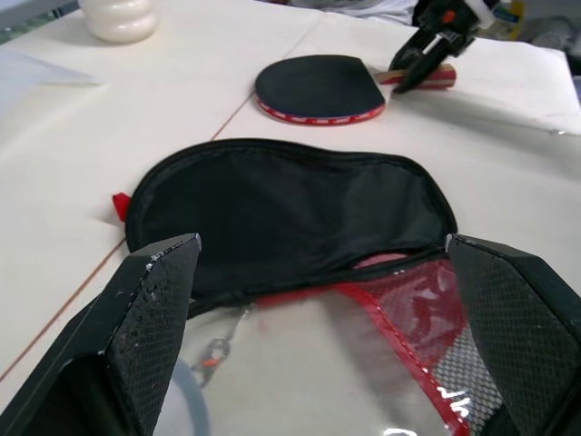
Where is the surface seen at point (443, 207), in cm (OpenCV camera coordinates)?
(13.2, -1.0, 31.0)

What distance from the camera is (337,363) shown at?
8.97 inches

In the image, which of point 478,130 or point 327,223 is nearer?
point 327,223

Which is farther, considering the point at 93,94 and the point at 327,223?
the point at 93,94

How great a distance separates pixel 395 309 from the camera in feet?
0.798

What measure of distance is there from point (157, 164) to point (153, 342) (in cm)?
29.1

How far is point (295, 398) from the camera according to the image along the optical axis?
0.698 ft

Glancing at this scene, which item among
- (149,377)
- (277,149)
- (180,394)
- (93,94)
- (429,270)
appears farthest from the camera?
(93,94)

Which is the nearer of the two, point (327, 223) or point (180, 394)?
point (180, 394)

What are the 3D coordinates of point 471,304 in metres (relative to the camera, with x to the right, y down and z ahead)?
(0.045, 0.021, 0.089)

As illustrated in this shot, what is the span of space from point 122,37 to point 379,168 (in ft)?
1.435

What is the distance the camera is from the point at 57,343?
2.27 inches

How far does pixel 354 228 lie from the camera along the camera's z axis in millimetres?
290

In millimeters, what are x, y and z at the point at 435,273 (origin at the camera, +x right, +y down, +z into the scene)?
(107, 41, 266)

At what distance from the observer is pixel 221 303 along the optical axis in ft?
0.806

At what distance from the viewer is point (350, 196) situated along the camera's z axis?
12.28 inches

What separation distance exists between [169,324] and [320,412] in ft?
0.539

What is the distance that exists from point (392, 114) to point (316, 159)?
0.463 feet

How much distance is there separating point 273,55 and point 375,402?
471mm

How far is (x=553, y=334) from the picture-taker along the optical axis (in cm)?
6.1

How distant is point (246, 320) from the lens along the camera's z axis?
0.802 ft

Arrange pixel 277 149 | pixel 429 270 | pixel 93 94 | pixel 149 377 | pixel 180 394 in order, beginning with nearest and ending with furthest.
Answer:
pixel 149 377 → pixel 180 394 → pixel 429 270 → pixel 277 149 → pixel 93 94

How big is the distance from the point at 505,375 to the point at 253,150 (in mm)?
306
